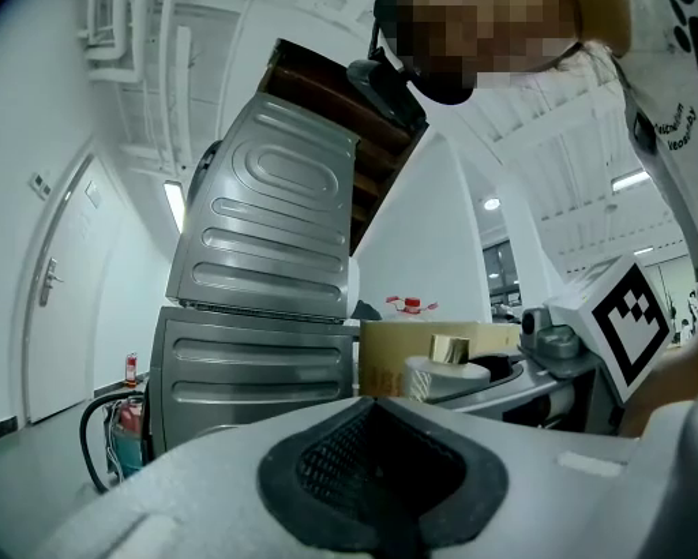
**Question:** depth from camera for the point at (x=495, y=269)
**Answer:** Its depth is about 5.967 meters.

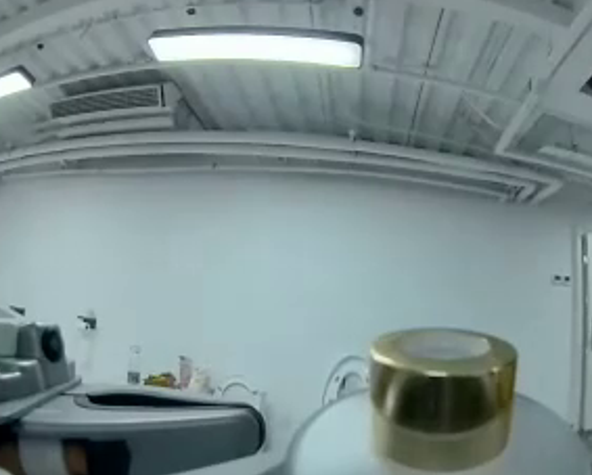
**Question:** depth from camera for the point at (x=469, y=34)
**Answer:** Its depth is about 1.509 meters.

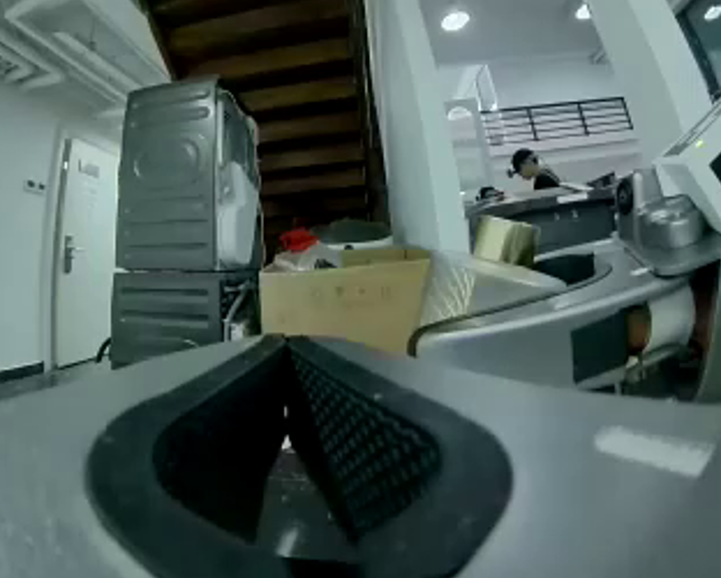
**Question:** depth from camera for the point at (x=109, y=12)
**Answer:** Its depth is about 1.176 meters.

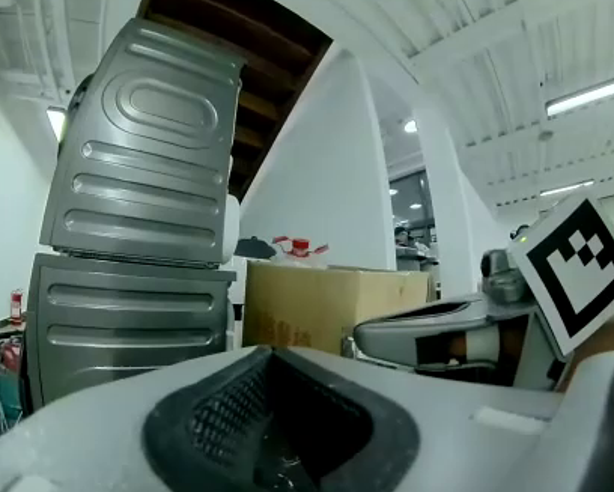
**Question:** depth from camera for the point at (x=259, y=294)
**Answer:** Its depth is about 0.842 meters.

